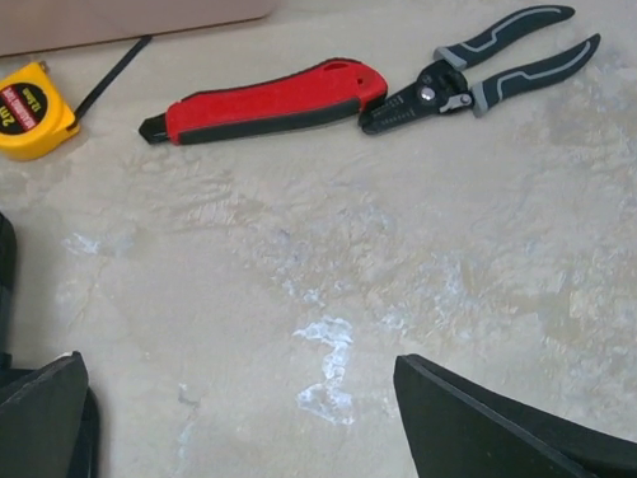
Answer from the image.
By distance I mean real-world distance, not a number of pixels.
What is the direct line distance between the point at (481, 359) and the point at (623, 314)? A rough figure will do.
approx 0.09 m
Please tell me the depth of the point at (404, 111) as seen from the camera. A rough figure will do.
Roughly 0.37 m.
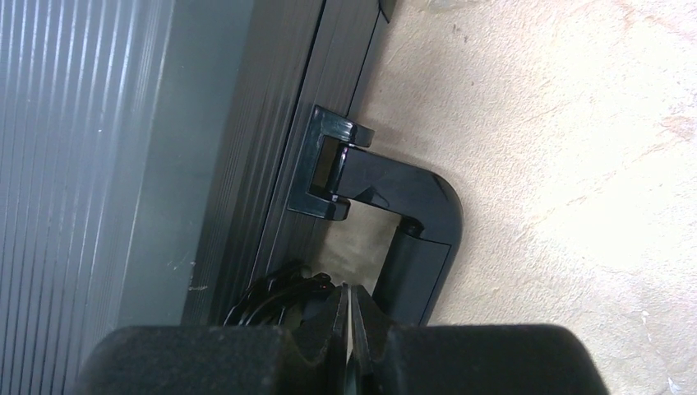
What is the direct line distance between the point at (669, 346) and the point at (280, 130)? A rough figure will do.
approx 0.16 m
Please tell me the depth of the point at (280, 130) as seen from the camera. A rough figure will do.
Roughly 0.10 m.
